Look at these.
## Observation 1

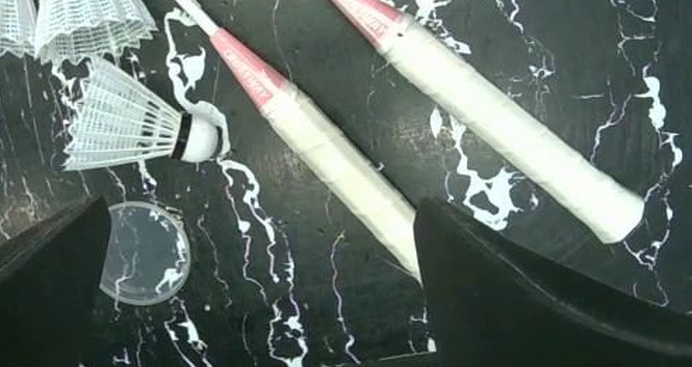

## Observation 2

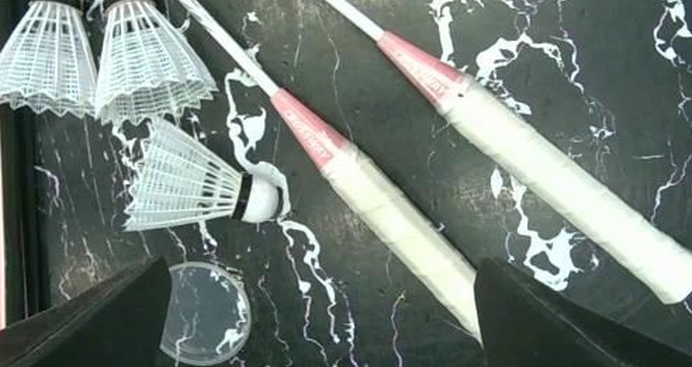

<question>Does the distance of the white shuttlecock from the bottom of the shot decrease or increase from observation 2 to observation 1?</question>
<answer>increase</answer>
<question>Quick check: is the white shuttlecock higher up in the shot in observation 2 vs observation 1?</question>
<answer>no</answer>
